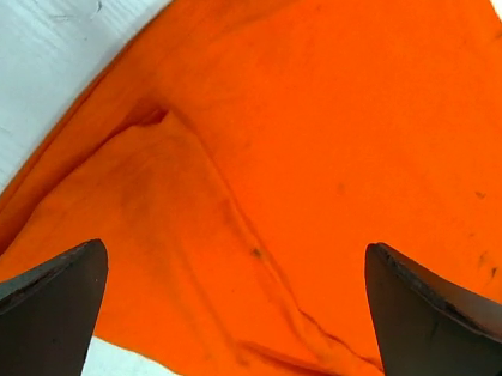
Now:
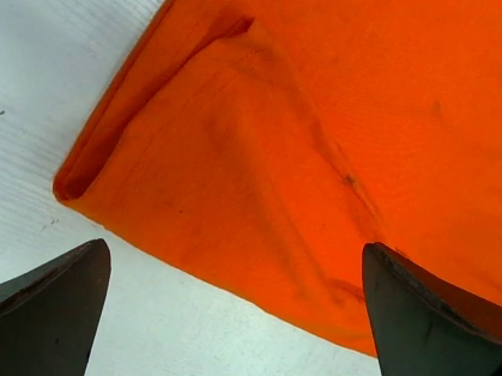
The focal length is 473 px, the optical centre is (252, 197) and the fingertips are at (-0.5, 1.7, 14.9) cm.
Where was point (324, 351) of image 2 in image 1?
out of view
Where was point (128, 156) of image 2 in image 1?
[41, 228]
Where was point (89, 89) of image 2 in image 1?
[3, 166]
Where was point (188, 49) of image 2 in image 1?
[105, 133]
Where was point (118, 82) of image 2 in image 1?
[34, 160]
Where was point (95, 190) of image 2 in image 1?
[4, 261]
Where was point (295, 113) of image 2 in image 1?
[206, 191]
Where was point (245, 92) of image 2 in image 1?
[158, 172]
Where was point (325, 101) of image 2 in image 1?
[235, 181]
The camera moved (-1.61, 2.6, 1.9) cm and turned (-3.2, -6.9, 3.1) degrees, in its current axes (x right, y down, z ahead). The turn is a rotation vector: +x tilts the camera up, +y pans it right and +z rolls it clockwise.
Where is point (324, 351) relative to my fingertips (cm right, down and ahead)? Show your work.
Same point in image 1: out of view, so can't triangulate
Depth by eye ≈ 34.3 cm
Right of the camera = (x − centre x) × depth / focal length = (324 − 252) × 34.3 / 473 = 5.2 cm
Down from the camera = (y − centre y) × depth / focal length = (351 − 197) × 34.3 / 473 = 11.2 cm
From the fingertips = (right, down, depth) − fingertips = (5.2, 11.2, 34.3) − (-0.5, 1.7, 14.9) = (5.7, 9.5, 19.4) cm
Between the fingers? no
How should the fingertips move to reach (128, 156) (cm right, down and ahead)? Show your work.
Same point in image 1: (41, 228)
Lens distortion: small
With the camera's turn undone = (41, 228) rotated by (3.2, 6.9, -3.1) degrees = (108, 210)
Parallax in y = 210 − 156 = 54 px
Pixels from centre = 210 − 197 = 13 px
Depth = (focal length × move down − pixels from centre × move ahead) / parallax = (473 × 2.6 − 13 × 1.9) / 54 = (1229.8 − 24.7) / 54 = 1205.1 / 54 = 22.3 cm
Right of the camera = (x − centre x) × depth / focal length = (128 − 252) × 22.3 / 473 = -5.8 cm
Down from the camera = (y − centre y) × depth / focal length = (156 − 197) × 22.3 / 473 = -1.9 cm
From the fingertips = (right, down, depth) − fingertips = (-5.8, -1.9, 22.3) − (-0.5, 1.7, 14.9) = (-5.3, -3.6, 7.4) cm
Between the fingers? no
